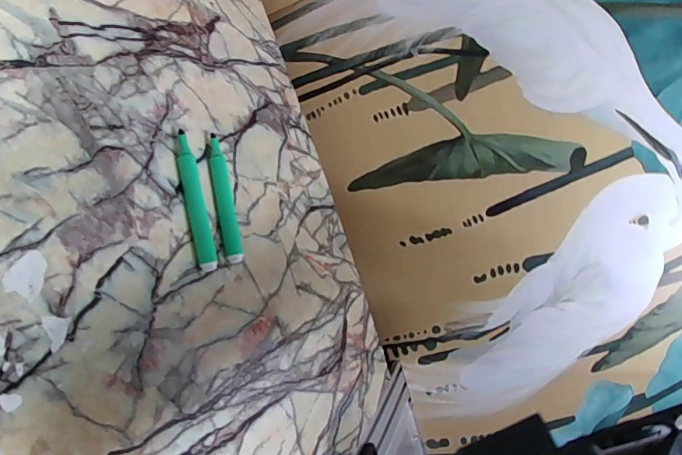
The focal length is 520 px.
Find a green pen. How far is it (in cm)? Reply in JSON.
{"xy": [198, 216], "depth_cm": 42.4}
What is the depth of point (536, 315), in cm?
71.4
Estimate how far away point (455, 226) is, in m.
0.735
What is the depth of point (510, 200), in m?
0.697
